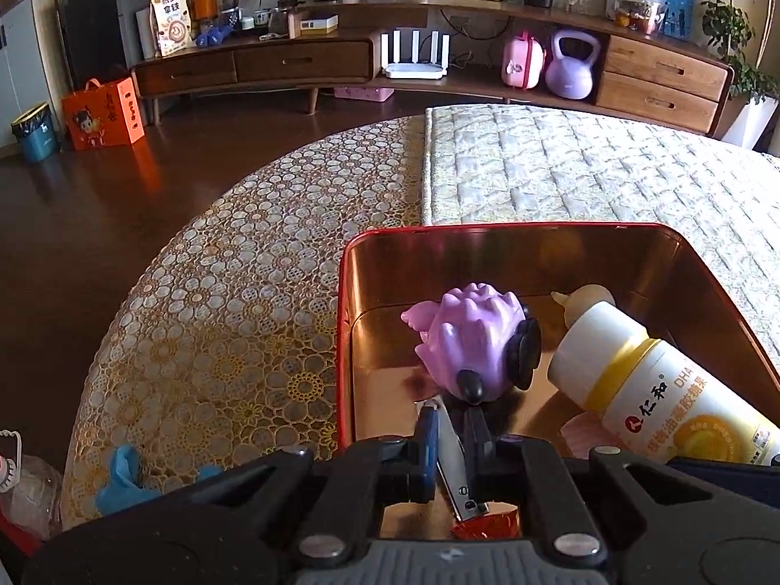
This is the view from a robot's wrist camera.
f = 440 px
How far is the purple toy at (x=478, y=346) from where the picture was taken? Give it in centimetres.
The camera sees the purple toy at (x=478, y=346) at a depth of 17.2 cm.

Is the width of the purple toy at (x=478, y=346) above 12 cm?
no

